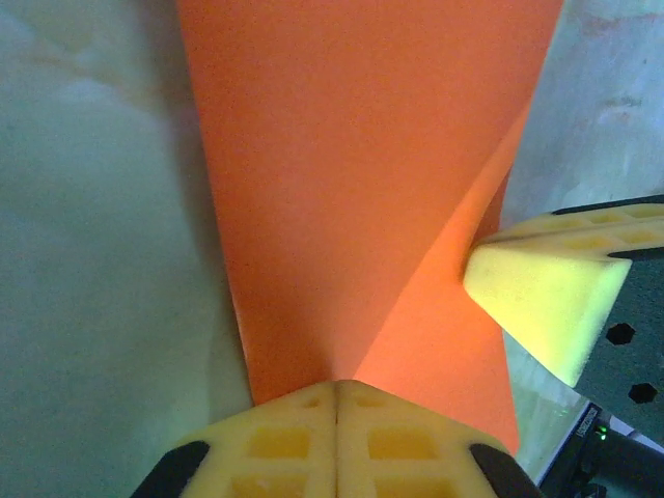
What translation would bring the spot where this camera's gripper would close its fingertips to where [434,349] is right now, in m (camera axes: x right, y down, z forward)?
(0.030, 0.000, 0.027)

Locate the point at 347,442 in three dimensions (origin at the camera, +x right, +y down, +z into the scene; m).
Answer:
(0.002, 0.031, 0.065)

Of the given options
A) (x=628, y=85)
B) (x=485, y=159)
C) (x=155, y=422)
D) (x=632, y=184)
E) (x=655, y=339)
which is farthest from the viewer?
(x=632, y=184)

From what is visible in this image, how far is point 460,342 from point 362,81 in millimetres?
93

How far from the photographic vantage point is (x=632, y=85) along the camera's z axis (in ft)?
0.68

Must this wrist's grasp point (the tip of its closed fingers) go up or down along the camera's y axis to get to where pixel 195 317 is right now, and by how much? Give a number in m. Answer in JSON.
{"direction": "up", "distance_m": 0.019}

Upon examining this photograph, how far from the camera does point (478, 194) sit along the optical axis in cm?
11.9

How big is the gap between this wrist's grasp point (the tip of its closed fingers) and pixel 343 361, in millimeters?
5

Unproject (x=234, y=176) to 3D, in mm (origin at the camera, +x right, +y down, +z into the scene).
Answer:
(-15, -11, 63)

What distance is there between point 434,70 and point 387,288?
0.05 m

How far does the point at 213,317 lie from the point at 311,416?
0.03 metres

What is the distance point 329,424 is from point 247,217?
0.04m

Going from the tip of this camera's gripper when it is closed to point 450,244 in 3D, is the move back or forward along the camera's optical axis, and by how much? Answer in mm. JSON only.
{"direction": "forward", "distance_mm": 20}

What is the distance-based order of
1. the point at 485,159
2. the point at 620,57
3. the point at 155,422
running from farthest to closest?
1. the point at 620,57
2. the point at 485,159
3. the point at 155,422

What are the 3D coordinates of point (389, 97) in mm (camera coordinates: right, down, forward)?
(12, -30, 82)

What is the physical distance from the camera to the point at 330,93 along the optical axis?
0.233 ft

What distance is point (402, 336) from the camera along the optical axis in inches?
4.26

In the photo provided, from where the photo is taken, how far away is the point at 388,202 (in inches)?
3.55

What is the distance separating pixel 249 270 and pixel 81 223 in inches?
1.03

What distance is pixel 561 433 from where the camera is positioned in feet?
1.05

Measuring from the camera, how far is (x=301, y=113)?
68mm

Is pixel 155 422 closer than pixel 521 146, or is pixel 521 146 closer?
pixel 155 422

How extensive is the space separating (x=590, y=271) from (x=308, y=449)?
0.07 metres

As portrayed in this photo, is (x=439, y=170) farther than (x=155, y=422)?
Yes

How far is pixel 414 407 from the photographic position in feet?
0.25

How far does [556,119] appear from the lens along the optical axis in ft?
0.49
